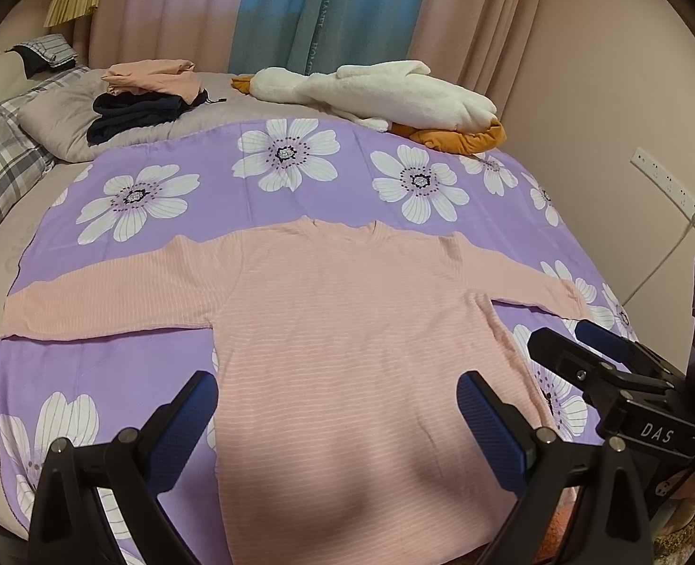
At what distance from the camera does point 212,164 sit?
1.718 feet

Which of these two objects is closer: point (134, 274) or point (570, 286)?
point (134, 274)

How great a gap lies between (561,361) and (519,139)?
1726 millimetres

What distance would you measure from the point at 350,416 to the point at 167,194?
471 mm

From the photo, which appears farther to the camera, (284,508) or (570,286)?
(570,286)

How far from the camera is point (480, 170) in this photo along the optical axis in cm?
71.3

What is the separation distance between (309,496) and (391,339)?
0.192 metres

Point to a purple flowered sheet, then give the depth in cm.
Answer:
(294, 162), 55.7 cm

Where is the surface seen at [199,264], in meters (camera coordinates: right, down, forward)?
(-0.186, -0.024, 0.330)

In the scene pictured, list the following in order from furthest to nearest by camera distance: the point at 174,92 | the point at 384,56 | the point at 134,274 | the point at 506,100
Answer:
the point at 506,100
the point at 384,56
the point at 174,92
the point at 134,274

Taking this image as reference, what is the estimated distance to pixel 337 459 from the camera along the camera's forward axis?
21.7 centimetres

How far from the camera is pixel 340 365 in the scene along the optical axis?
28.6cm

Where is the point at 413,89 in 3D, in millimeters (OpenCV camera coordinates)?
(171, -493, 609)

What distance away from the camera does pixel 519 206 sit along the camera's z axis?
28.07 inches

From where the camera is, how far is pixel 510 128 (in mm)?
1356

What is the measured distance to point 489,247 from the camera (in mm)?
524

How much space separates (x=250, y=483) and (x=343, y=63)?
153.2 centimetres

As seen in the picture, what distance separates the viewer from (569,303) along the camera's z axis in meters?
0.479
